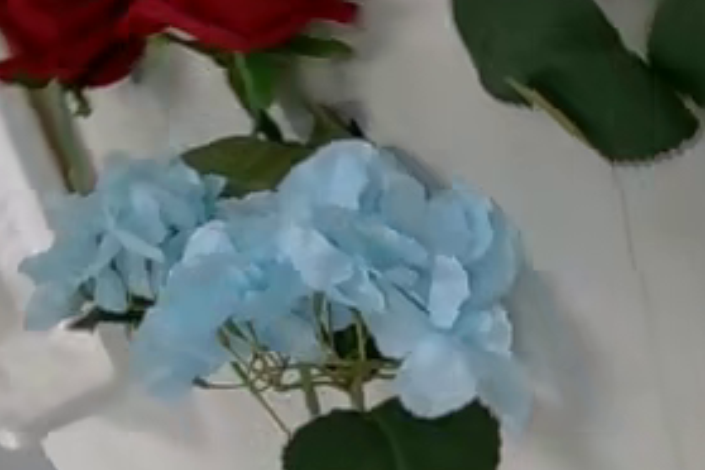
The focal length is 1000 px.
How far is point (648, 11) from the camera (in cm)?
30.0
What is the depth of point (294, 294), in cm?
39.2
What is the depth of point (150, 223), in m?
0.502
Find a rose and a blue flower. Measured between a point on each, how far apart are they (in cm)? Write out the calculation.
Rose: pixel (51, 6), depth ≈ 47.4 cm
Blue flower: pixel (132, 231), depth ≈ 49.9 cm
Offset in the image plane ≈ 11.0 cm
Depth offset = 49.9 − 47.4 = 2.5 cm
Total distance = √(offset in the image plane² + depth offset²) = √(11.0² + 2.5²) = 11.3 cm
